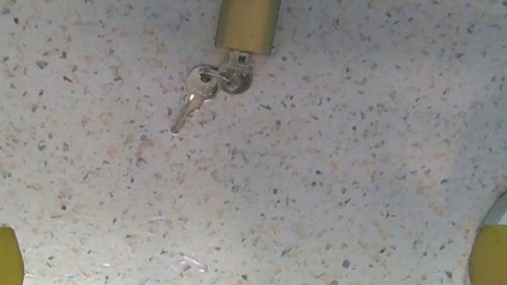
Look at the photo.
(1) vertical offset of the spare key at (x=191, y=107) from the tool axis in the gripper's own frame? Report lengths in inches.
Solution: The gripper's vertical error to the spare key at (x=191, y=107), expressed in its own frame, is 1.2 in down.
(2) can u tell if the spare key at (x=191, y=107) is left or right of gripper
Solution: The spare key at (x=191, y=107)? left.
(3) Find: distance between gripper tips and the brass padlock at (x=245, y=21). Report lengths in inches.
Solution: The fingertips are 4.7 in from the brass padlock at (x=245, y=21).
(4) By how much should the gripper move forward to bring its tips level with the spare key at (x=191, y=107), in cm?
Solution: 10.9 cm in the pointing direction.
